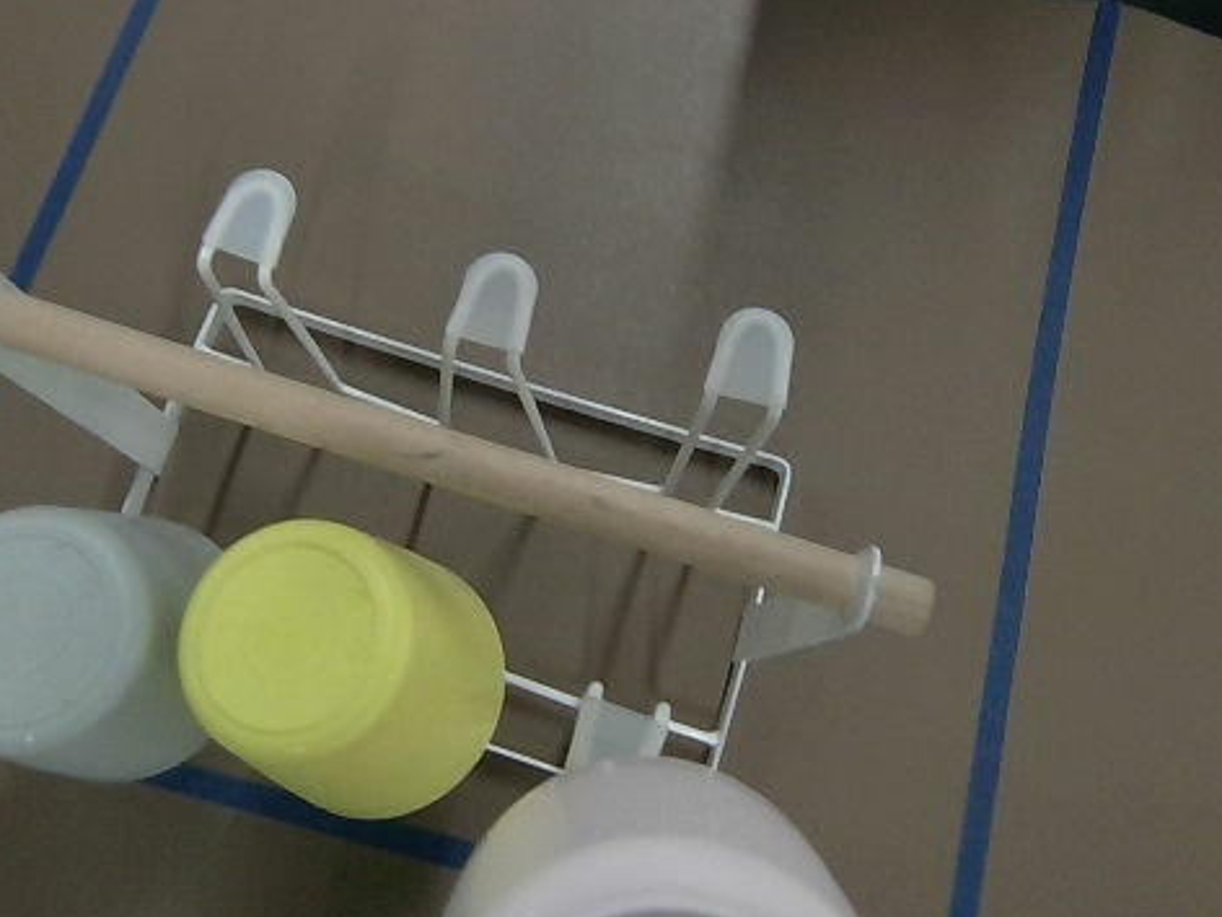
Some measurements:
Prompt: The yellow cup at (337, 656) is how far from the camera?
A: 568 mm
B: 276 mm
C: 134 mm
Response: B

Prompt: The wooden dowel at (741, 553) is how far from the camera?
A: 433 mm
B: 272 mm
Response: B

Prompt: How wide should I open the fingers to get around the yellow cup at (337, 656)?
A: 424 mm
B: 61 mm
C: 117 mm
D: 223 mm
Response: B

